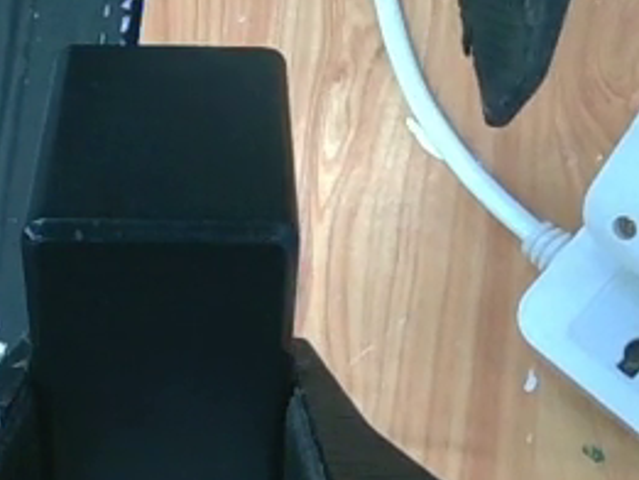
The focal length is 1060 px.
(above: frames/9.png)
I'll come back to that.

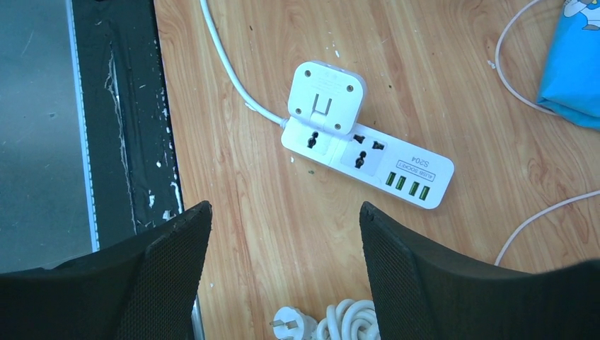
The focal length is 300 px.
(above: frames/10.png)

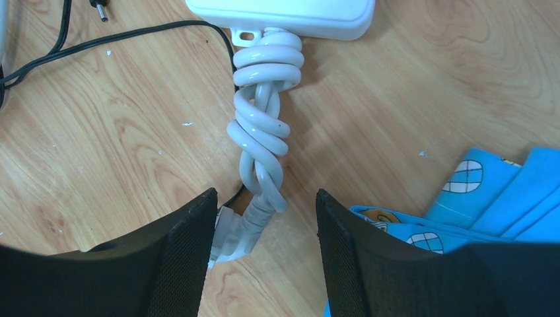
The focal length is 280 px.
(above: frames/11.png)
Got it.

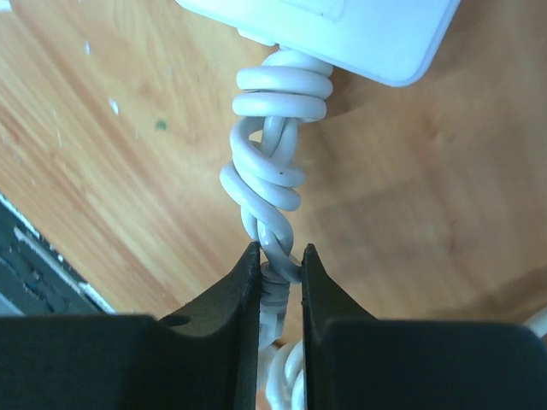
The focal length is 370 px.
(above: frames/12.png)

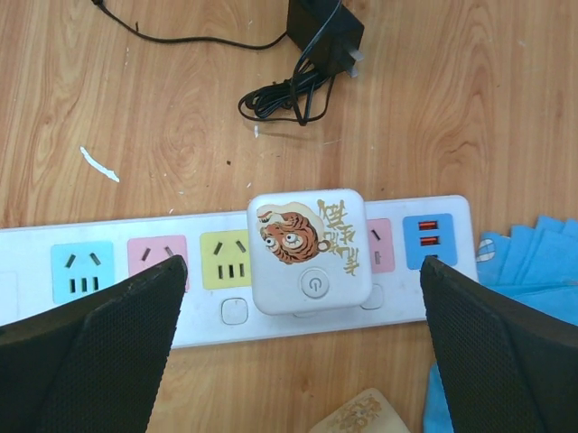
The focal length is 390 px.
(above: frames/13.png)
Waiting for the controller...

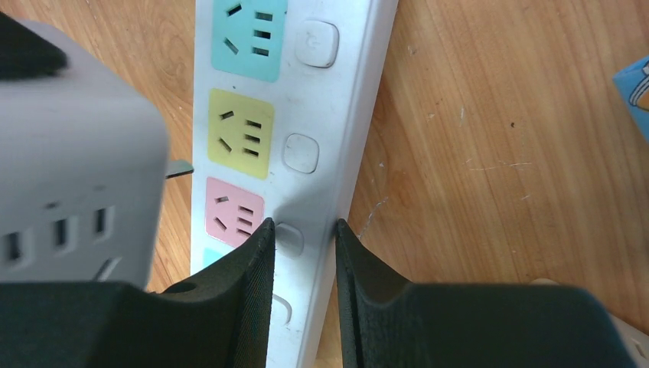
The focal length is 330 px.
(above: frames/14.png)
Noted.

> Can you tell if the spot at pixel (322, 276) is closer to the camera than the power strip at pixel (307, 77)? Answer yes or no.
no
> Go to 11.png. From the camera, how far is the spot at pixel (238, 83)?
12.7 cm
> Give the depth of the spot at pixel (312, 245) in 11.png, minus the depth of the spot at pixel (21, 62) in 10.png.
-27.4 cm
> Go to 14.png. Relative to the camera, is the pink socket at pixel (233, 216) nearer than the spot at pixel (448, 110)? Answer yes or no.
no
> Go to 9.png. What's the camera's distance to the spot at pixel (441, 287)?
31.5 cm
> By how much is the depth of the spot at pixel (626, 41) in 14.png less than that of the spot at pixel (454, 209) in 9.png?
21.6 cm
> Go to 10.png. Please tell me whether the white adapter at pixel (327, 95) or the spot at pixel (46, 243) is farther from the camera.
the spot at pixel (46, 243)
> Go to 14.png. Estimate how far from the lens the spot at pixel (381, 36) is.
11.8 cm
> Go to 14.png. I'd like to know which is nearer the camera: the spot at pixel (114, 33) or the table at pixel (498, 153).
the table at pixel (498, 153)
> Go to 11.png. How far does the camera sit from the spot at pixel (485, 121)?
12.6 cm
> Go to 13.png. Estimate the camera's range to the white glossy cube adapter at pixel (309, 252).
18.0 cm
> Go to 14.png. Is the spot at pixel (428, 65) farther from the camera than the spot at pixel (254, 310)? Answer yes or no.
yes
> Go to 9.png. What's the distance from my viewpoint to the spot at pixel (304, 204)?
33.3 cm
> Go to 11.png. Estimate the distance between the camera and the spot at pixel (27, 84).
18.6 cm
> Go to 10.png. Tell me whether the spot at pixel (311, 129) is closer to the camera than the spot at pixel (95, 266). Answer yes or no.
no
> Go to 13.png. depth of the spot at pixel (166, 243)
23.6 cm
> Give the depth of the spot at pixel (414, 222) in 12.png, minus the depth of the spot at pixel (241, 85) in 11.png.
2.3 cm
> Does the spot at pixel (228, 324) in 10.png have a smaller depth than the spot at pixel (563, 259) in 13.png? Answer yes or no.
no
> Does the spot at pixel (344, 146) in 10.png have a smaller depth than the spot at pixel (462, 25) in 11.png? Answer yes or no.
no
